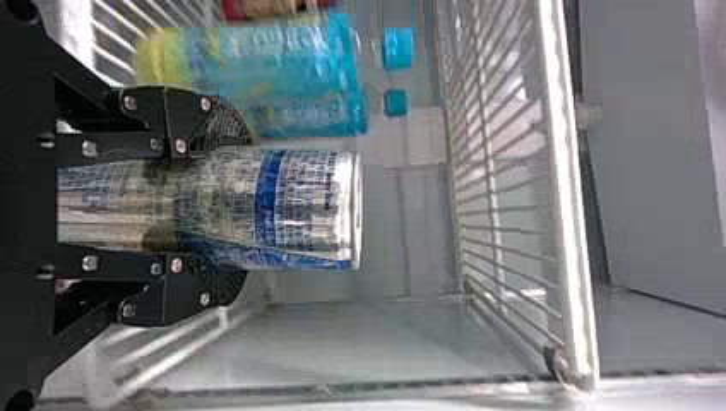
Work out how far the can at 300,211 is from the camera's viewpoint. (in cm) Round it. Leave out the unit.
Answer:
15
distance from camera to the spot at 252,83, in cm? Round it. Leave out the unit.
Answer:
27
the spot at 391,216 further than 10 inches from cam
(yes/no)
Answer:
Yes
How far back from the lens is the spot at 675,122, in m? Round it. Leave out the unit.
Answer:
0.37
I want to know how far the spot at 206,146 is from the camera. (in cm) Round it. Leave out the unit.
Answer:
16
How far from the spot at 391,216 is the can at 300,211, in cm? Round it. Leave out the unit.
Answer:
41
